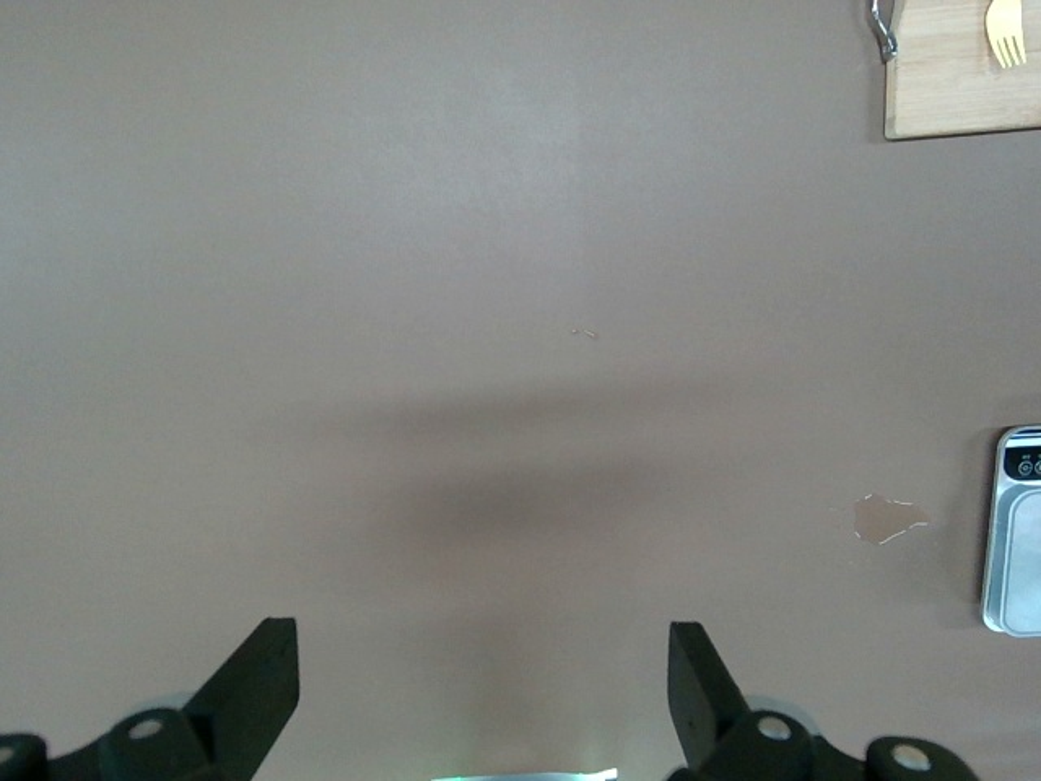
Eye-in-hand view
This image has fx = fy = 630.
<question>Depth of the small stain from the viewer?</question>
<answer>around 59.1 cm</answer>
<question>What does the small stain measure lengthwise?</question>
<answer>around 7.0 cm</answer>
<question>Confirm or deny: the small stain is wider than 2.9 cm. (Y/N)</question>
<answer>Y</answer>
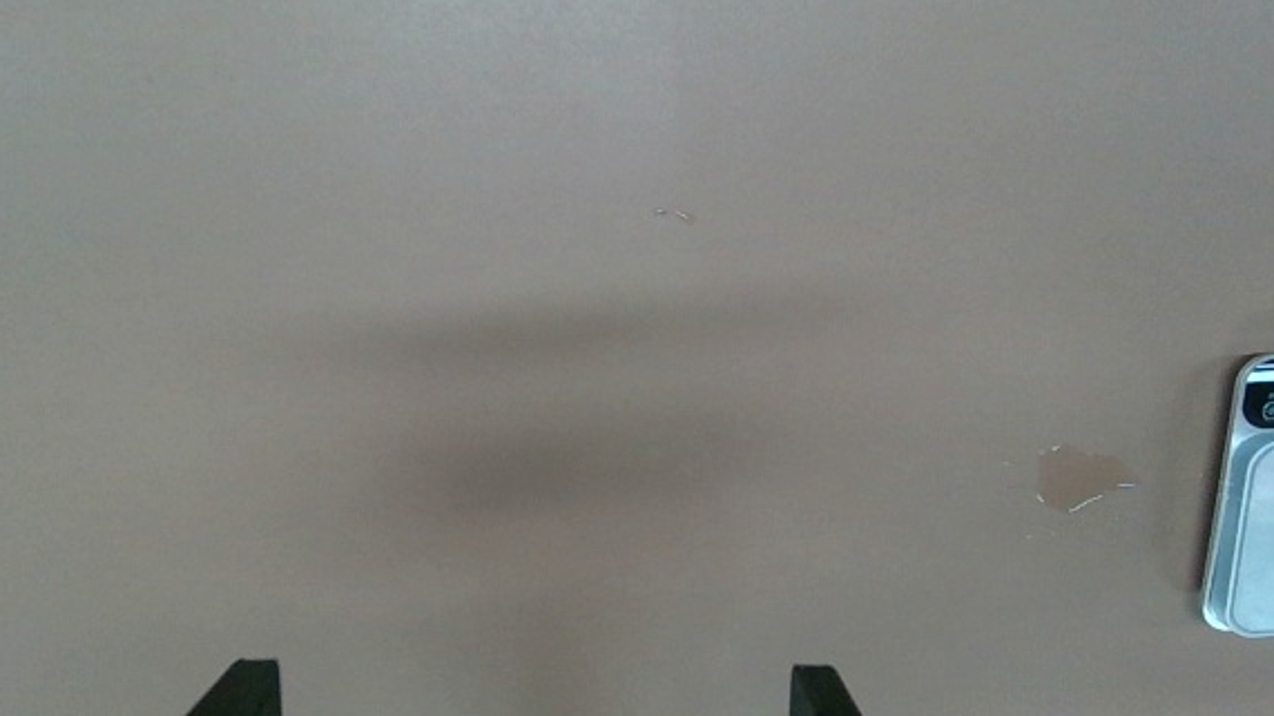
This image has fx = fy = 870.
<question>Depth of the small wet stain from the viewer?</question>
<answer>around 59.4 cm</answer>
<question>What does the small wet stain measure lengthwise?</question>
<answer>around 6.8 cm</answer>
